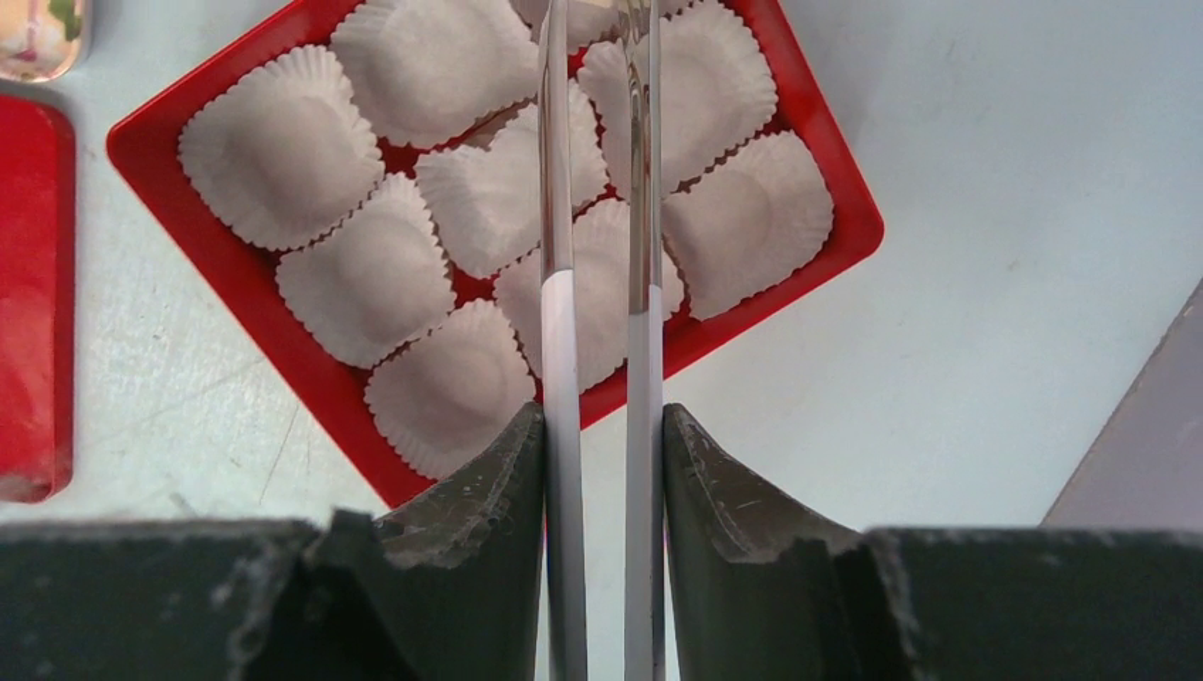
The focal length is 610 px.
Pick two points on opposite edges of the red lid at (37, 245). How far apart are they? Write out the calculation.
Real span ≈ 20.0 cm
Edges: (37, 104), (37, 500)
Span in pixels = 500 − 104 = 396 px
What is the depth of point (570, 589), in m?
0.12
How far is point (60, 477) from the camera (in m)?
0.32
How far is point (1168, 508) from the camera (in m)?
0.35
